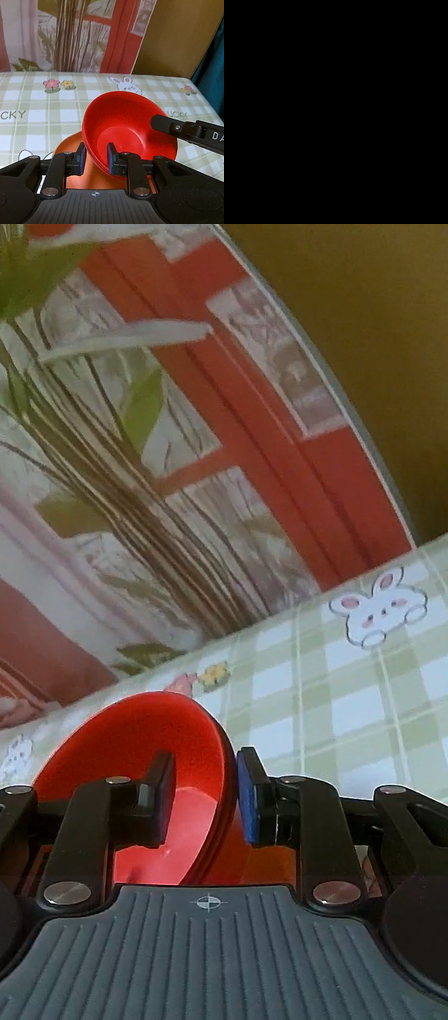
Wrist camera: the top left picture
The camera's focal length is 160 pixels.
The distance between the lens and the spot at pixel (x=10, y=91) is 28.6 centimeters.
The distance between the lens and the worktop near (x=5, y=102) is 26.4 centimeters.
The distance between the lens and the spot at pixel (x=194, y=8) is 34.5 centimeters.
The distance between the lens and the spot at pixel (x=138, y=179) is 7.2 centimeters.
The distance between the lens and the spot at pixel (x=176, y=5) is 33.9 centimeters.
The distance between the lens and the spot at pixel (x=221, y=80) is 46.8 centimeters.
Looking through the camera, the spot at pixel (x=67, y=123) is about 27.6 centimeters away.
